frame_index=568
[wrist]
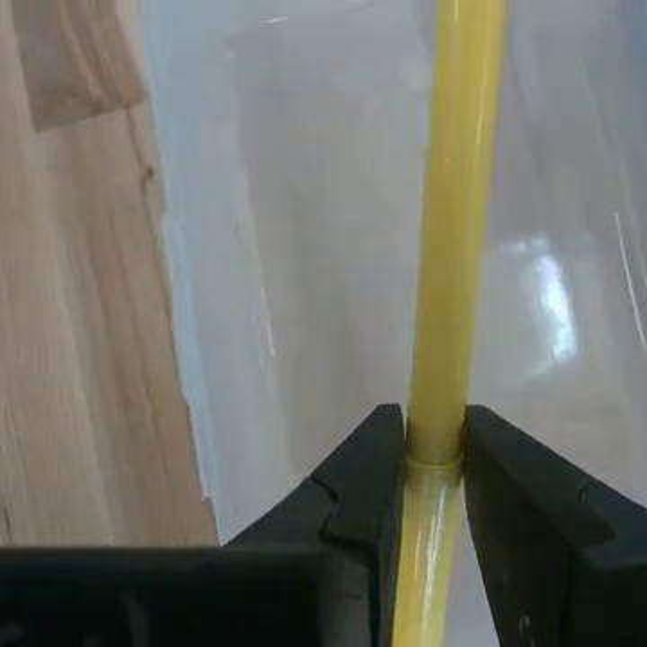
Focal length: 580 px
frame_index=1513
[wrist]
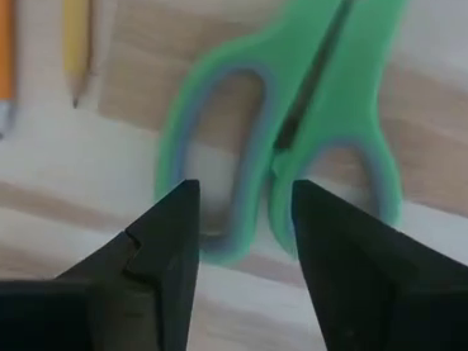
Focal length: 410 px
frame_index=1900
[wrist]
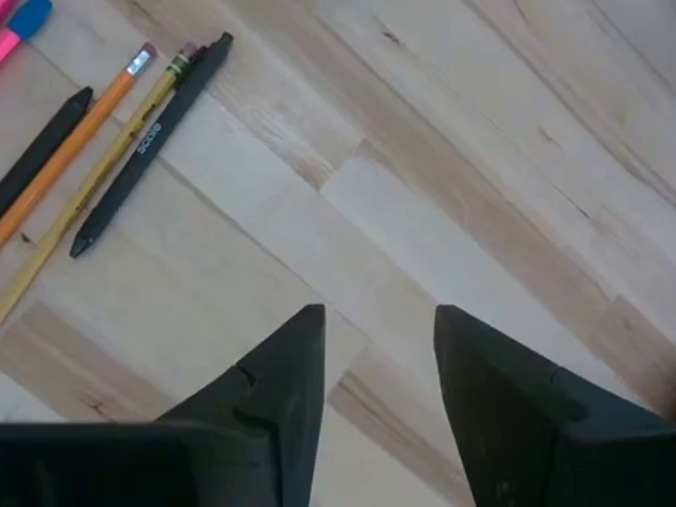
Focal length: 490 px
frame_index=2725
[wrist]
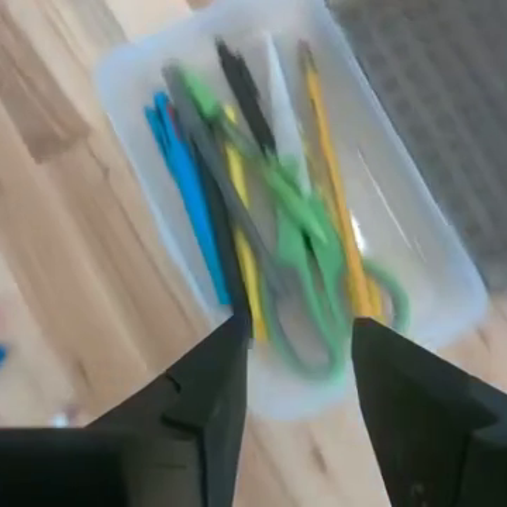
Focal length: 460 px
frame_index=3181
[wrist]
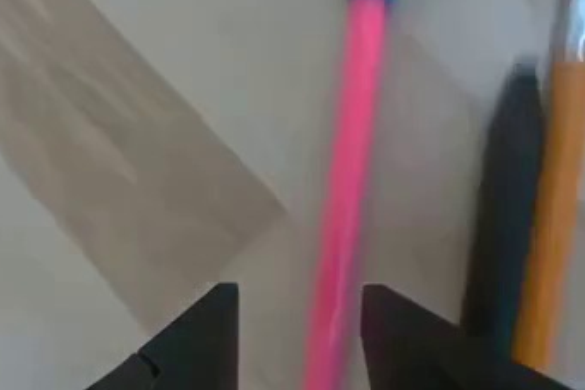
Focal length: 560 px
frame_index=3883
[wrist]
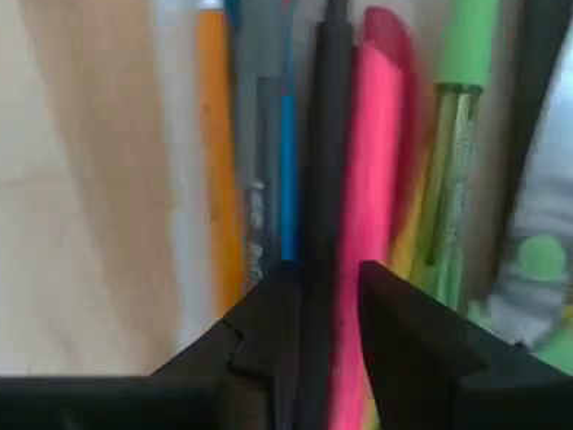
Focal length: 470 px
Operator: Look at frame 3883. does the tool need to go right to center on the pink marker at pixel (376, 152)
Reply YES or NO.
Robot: YES
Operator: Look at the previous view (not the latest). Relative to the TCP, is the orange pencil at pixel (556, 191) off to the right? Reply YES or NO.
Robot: YES
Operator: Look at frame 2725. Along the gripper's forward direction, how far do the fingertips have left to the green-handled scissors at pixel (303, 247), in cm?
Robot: 13.7cm
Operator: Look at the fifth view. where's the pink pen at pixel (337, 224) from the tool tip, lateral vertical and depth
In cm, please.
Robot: right: 0.9cm / up: 1.1cm / forward: 1.6cm
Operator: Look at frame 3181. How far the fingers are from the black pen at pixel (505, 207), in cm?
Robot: 4.4cm
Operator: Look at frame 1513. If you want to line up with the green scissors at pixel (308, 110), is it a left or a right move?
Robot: right
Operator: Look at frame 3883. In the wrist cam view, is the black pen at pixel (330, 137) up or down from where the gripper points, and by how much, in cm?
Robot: up: 3.0cm
